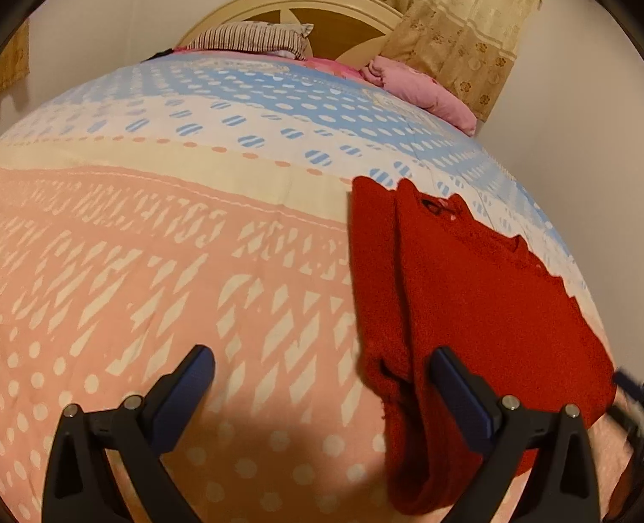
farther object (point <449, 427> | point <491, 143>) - Point <491, 143>
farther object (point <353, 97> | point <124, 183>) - Point <353, 97>
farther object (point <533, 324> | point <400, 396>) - Point <533, 324>
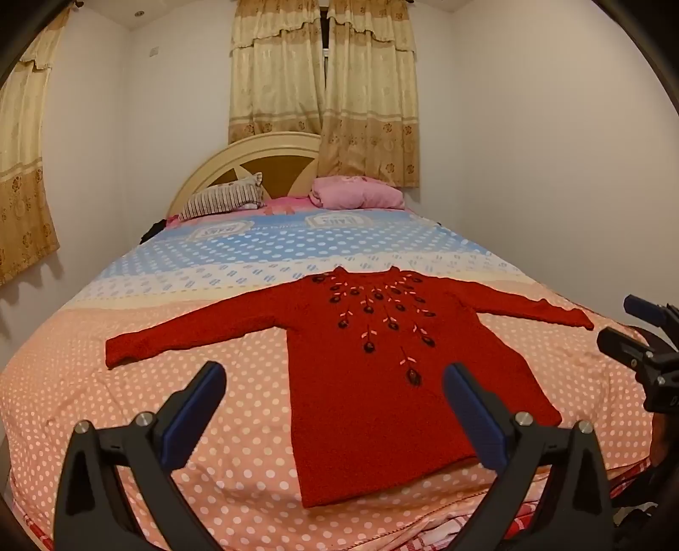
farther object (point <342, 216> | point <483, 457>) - Point <342, 216>
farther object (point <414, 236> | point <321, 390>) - Point <414, 236>
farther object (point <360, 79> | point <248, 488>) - Point <360, 79>
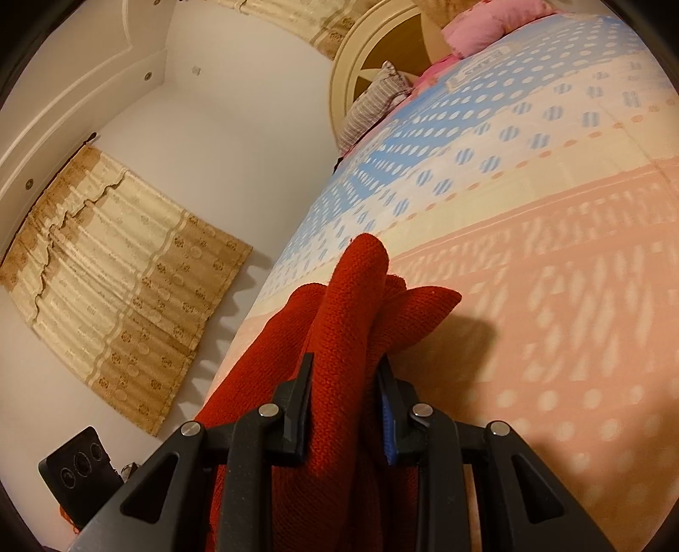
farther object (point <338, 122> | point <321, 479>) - Point <338, 122>
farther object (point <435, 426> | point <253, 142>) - Point <253, 142>
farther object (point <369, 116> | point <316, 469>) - Point <369, 116>
